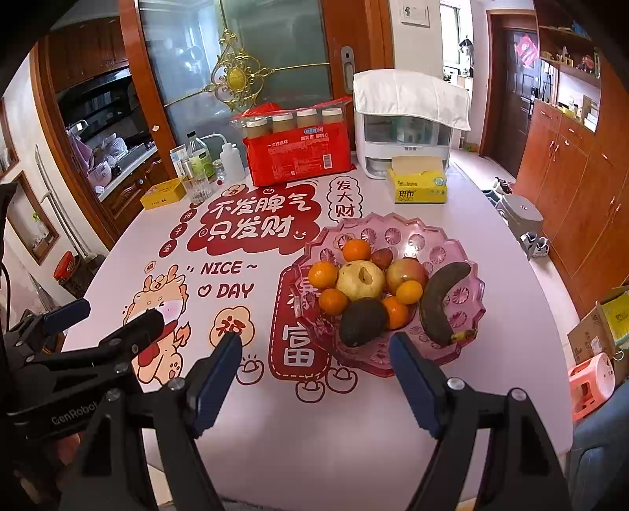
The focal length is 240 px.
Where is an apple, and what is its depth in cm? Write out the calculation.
Position in the image: (361, 279)
Opposite edges: (337, 280), (384, 280)
Size in pixels = 384 - 337 = 47 px
Real size ~ 6.8 cm
Distance from the camera = focal length * real size / size in pixels = 240 * 6.8 / 47 = 34.7 cm
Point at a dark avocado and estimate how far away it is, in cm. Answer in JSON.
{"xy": [363, 322], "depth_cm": 27.5}
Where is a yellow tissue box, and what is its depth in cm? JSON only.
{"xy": [416, 178], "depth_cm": 49.4}
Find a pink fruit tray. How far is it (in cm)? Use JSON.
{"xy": [409, 238], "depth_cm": 38.6}
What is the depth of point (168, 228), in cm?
59.1
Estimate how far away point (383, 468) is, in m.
0.21
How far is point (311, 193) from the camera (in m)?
0.59
